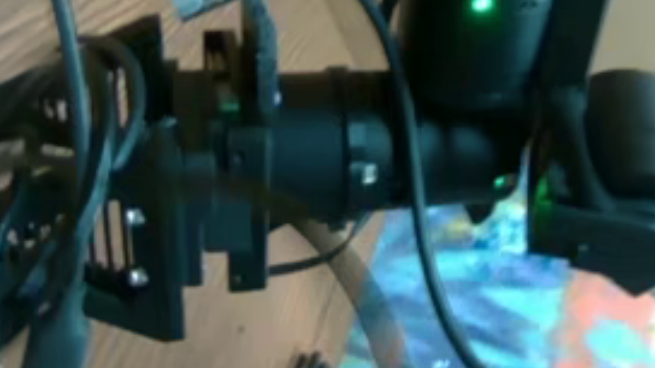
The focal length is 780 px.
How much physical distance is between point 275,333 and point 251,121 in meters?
0.459

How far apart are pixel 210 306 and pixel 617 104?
15.82 inches

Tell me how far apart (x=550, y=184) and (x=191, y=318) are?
37.7cm

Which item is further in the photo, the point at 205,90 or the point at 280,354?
the point at 280,354

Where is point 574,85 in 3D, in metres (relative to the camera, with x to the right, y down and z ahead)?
(0.091, -0.036, 0.279)

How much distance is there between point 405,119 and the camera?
0.941ft

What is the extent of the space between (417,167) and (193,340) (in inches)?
13.92

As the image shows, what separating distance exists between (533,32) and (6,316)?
193mm

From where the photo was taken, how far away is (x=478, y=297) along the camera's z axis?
1198 mm

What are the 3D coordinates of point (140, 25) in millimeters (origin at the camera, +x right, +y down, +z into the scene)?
(-75, -65, 329)

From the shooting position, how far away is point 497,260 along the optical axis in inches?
45.10

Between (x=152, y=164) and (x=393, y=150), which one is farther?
(x=393, y=150)

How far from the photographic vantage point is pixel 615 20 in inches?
34.83

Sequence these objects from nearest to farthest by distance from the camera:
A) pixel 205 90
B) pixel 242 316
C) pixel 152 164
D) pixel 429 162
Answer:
1. pixel 152 164
2. pixel 205 90
3. pixel 429 162
4. pixel 242 316

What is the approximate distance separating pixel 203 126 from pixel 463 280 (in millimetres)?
980

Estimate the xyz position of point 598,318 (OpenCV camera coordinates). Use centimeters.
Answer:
(41.0, 20.4, 115.5)

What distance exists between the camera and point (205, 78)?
27.9 cm

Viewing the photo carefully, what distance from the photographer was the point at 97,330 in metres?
0.517

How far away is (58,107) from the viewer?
331mm

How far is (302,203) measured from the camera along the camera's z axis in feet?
0.962

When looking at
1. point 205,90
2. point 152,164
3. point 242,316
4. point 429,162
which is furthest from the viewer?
point 242,316

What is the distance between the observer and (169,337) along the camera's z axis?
255mm
